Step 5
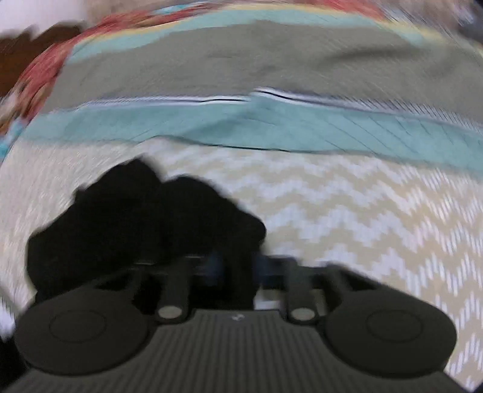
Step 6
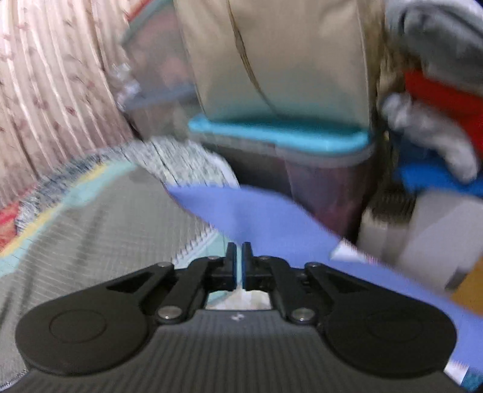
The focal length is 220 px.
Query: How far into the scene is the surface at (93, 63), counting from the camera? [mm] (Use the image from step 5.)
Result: 466 mm, roughly.
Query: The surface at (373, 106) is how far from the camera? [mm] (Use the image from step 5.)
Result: Roughly 206 mm.
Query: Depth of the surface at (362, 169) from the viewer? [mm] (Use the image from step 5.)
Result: The camera is 175 mm from the surface at (362, 169).
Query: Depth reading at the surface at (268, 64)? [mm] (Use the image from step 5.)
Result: Roughly 280 mm.
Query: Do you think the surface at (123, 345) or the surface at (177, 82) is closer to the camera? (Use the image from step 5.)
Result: The surface at (123, 345), by the look of it.
